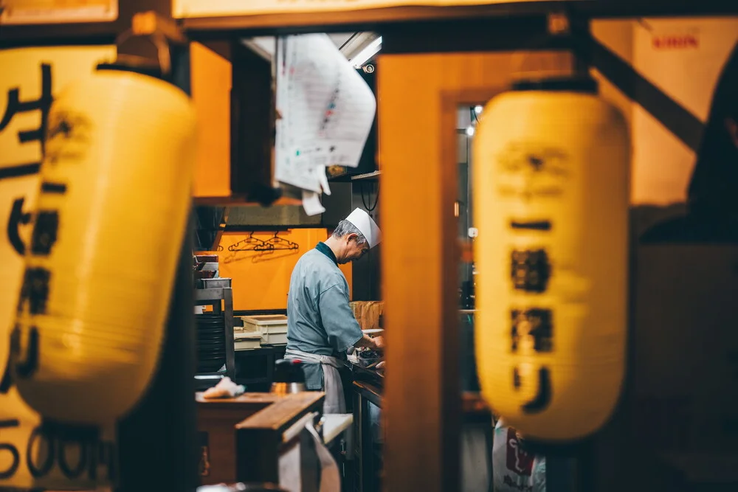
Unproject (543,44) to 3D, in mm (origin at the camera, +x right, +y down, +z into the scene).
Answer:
(764, -882, 2709)

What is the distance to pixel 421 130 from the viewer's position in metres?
2.77

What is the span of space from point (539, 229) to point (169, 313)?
172 cm

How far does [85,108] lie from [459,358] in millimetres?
1820

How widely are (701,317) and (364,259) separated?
8.88 metres

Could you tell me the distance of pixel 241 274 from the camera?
11164 millimetres

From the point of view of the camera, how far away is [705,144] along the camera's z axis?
2672 mm

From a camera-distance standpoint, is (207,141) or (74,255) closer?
(74,255)

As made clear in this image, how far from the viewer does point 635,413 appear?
2.72m

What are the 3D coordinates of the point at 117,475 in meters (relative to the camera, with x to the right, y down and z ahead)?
(-1.16, 1.06, 2.85)

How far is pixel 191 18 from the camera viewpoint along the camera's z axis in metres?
2.81

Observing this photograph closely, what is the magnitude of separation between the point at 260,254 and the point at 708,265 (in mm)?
9241

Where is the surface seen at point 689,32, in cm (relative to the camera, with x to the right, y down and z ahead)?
(138, -92, 267)

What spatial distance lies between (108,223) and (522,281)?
1362mm

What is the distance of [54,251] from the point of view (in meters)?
2.01

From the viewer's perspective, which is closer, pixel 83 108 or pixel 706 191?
pixel 83 108

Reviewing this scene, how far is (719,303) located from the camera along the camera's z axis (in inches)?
105

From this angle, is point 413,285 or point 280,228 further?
point 280,228

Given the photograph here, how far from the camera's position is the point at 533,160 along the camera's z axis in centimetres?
203

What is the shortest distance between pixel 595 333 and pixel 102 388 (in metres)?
1.62

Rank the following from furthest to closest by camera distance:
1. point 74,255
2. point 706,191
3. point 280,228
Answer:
1. point 280,228
2. point 706,191
3. point 74,255

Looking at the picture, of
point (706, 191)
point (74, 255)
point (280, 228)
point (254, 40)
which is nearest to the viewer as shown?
point (74, 255)

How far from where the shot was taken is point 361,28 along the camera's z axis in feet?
9.13
